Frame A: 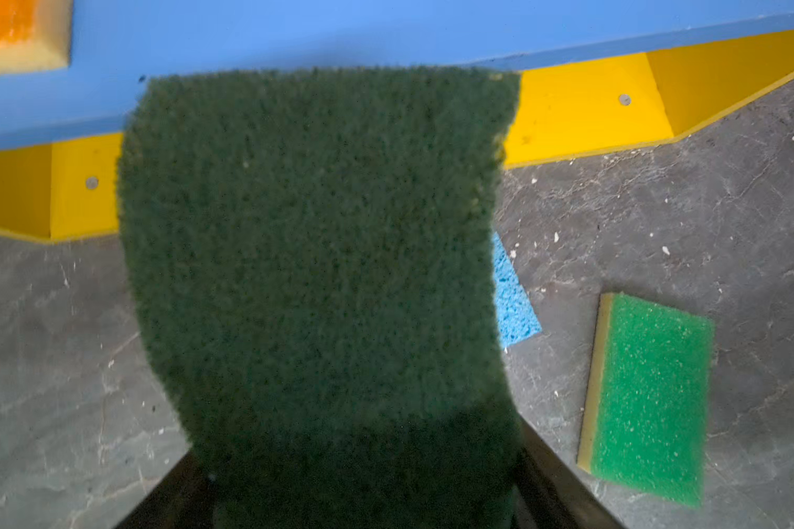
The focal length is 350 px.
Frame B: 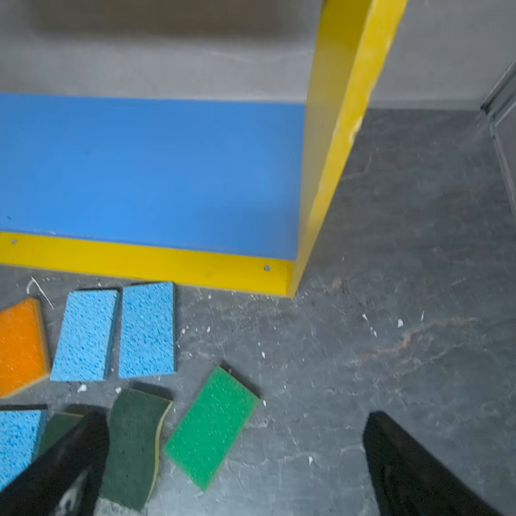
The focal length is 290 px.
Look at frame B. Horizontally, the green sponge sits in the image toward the left.
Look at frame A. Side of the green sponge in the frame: right.
